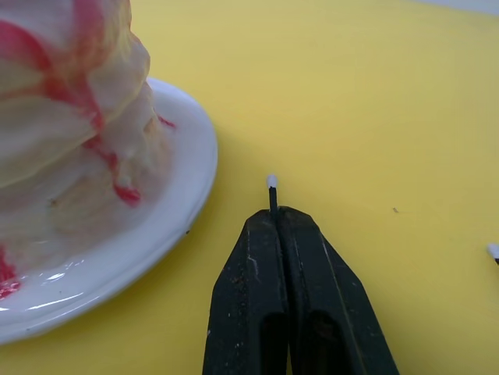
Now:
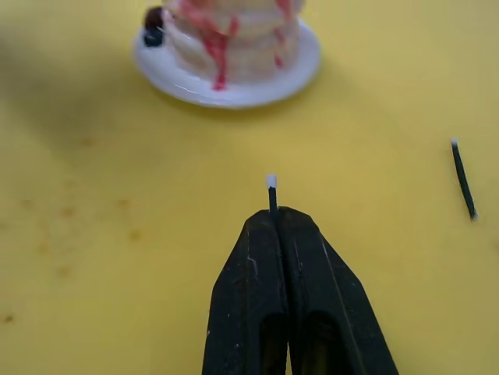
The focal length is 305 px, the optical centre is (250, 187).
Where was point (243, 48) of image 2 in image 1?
[15, 209]
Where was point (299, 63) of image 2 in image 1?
[176, 177]
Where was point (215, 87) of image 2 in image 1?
out of view
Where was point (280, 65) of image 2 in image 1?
[134, 198]
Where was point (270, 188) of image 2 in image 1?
moved
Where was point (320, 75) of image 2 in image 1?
[226, 174]
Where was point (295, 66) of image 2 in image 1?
[169, 186]
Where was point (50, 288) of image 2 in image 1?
out of view
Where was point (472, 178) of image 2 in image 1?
out of view
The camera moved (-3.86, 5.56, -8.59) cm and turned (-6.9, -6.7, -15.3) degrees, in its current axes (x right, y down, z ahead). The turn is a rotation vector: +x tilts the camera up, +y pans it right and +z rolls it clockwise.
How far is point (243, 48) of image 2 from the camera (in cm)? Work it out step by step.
Same point in image 1: (15, 209)
Lens distortion: small
With the camera's turn undone = (15, 209) rotated by (6.9, 6.7, 15.3) degrees = (72, 118)
Parallax in x = 72 - 243 = -171 px
Pixels from centre = 72 - 250 = -178 px
Depth = (focal length * move right - pixels from centre * move ahead) / parallax = (305 * (-3.86) - (-178) * (-8.59)) / (-171) = (-1177.3 - 1529.02) / (-171) = -2706.32 / (-171) = 15.8 cm
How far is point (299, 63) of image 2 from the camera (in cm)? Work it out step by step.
Same point in image 1: (176, 177)
Lens distortion: small
With the camera's turn undone = (176, 177) rotated by (6.9, 6.7, 15.3) degrees = (222, 126)
Parallax in x = 222 - 299 = -77 px
Pixels from centre = 222 - 250 = -28 px
Depth = (focal length * move right - pixels from centre * move ahead) / parallax = (305 * (-3.86) - (-28) * (-8.59)) / (-77) = (-1177.3 - 240.52) / (-77) = -1417.82 / (-77) = 18.4 cm
